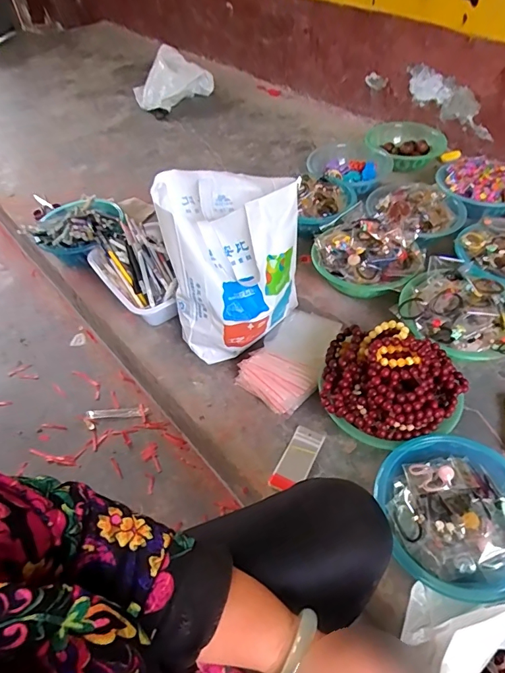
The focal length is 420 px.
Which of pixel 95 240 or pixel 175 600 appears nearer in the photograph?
pixel 175 600

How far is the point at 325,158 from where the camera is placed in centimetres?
128.1

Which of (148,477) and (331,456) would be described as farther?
(148,477)

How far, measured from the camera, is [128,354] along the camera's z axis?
96.2cm

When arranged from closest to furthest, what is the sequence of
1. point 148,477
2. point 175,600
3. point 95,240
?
point 175,600 < point 148,477 < point 95,240

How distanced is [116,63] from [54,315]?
5.760ft

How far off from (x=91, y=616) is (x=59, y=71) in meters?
2.749

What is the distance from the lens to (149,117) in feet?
5.685

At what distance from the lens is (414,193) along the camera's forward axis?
1078mm

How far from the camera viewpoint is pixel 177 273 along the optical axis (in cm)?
76.9

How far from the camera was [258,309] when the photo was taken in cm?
77.2

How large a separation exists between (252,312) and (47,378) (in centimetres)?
67.9

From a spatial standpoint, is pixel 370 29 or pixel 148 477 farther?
pixel 370 29

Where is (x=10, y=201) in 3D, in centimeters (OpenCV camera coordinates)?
(-79.9, -44.4, 143.7)

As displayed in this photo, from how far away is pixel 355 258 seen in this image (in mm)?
903

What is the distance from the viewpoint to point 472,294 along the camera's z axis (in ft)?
2.647

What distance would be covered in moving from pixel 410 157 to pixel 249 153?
0.547 metres

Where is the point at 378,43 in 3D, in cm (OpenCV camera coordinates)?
(40.4, -93.4, 137.9)

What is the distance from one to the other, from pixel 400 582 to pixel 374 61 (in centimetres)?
152.8

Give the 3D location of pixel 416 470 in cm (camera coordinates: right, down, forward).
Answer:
(25.1, 20.5, 62.4)

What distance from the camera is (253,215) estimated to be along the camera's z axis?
0.696 m

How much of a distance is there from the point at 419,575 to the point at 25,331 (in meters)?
1.190

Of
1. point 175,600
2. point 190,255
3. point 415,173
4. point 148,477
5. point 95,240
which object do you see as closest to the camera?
point 175,600
